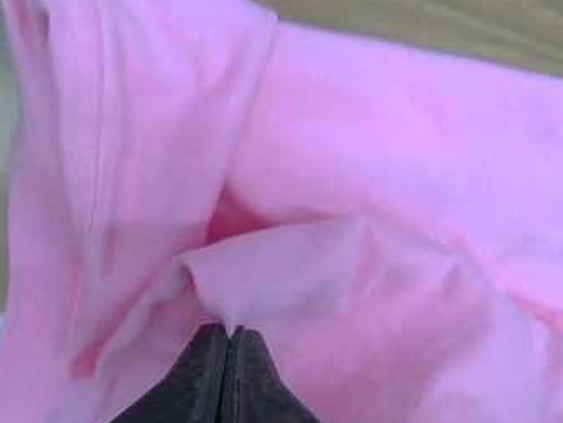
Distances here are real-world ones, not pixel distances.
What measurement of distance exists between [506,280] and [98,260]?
0.148 metres

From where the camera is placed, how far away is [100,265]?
0.187m

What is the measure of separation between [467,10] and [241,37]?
0.299 ft

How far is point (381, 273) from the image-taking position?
21.5 cm

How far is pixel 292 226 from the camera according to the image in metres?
0.207

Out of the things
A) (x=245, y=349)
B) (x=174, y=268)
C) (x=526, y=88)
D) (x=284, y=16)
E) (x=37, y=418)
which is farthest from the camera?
(x=526, y=88)

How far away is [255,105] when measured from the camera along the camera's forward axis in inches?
8.48

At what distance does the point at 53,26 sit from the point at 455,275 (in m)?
0.148

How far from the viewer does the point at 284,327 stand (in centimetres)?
19.8

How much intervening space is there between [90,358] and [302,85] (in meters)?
0.111

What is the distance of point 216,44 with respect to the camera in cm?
20.3

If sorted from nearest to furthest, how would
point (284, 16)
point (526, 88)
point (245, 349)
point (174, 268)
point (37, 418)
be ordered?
point (245, 349), point (174, 268), point (37, 418), point (284, 16), point (526, 88)

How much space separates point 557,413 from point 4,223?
21.0 cm

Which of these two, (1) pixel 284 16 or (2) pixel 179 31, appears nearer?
(2) pixel 179 31

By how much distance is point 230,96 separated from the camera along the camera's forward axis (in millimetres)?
204

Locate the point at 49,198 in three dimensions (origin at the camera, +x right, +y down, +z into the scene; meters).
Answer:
(-0.070, -0.004, 0.199)

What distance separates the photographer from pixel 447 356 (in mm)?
216

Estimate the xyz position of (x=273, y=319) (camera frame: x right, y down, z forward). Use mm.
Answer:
(-2, 32, 194)

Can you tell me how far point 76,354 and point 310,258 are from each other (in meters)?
0.079

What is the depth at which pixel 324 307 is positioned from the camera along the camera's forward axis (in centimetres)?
20.4

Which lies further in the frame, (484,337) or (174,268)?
(484,337)

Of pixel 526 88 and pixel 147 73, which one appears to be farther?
pixel 526 88

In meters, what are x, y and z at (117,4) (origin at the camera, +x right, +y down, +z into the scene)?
(-0.046, -0.058, 0.187)
